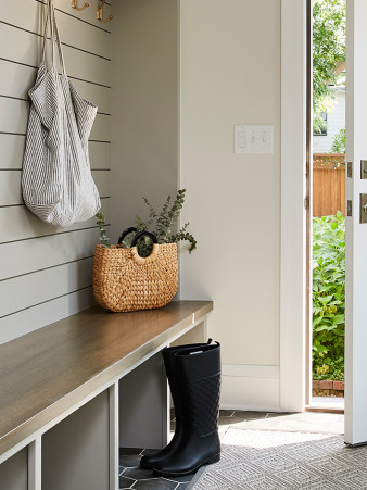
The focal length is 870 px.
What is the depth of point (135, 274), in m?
3.355
